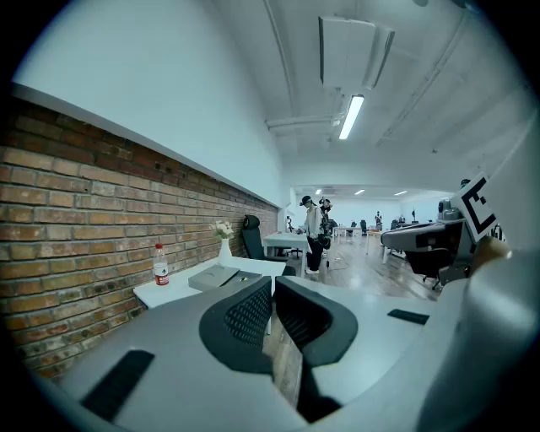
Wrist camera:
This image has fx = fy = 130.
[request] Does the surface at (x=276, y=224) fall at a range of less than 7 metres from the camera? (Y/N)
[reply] Y.
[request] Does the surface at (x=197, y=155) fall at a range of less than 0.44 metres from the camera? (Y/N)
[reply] N.
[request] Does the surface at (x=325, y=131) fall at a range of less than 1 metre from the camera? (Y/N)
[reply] N.
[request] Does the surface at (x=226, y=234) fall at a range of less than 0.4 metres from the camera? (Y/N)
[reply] N.
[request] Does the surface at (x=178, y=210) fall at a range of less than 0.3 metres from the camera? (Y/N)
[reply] N.
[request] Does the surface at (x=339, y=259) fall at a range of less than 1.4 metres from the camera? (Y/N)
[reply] N.
